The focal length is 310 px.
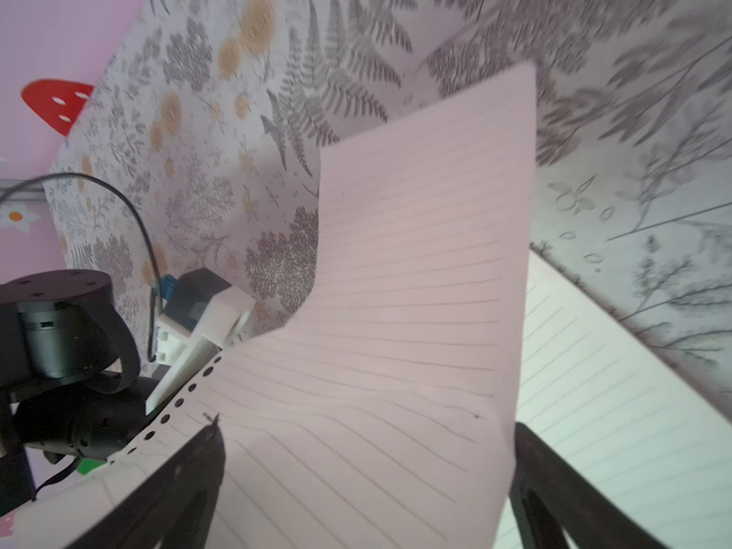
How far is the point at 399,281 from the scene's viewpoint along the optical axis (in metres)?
0.208

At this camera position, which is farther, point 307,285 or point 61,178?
point 61,178

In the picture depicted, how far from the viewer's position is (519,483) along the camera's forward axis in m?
0.088

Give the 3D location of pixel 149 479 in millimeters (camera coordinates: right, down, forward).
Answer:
(-51, 45, 72)

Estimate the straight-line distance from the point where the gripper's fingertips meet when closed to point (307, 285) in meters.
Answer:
0.177

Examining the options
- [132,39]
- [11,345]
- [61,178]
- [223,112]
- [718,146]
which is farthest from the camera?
[61,178]

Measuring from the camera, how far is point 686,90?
12.8 centimetres

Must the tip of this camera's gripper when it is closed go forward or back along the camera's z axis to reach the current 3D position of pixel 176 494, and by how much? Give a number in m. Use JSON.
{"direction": "back", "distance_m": 0.023}

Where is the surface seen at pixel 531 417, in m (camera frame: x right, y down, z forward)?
(0.098, 0.079, 0.184)

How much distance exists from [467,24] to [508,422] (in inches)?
7.77

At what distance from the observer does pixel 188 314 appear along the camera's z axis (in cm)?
19.8

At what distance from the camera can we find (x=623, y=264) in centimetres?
14.9

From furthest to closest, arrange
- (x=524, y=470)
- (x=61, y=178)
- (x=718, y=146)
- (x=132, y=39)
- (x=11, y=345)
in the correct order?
(x=61, y=178) > (x=132, y=39) > (x=11, y=345) > (x=718, y=146) > (x=524, y=470)

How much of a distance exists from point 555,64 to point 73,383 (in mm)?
335

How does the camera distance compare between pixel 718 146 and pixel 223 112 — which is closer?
pixel 718 146

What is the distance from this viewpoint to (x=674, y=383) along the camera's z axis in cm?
14.7

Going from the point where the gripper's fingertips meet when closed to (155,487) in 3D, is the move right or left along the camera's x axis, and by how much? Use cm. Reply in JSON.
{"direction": "left", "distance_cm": 4.7}

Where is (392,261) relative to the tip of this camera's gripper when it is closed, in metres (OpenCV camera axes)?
(0.019, -0.058, 0.115)

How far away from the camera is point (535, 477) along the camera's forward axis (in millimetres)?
80

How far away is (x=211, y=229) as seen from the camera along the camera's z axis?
1.057 feet

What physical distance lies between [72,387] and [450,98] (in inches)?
11.74

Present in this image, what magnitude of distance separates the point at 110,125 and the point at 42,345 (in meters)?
0.346

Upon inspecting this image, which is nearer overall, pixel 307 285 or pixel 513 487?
pixel 513 487

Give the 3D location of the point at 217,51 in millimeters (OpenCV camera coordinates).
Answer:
(-133, -186, 270)

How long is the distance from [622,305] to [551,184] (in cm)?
6.5

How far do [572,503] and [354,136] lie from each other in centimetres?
20.5

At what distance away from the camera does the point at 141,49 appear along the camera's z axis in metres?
0.333
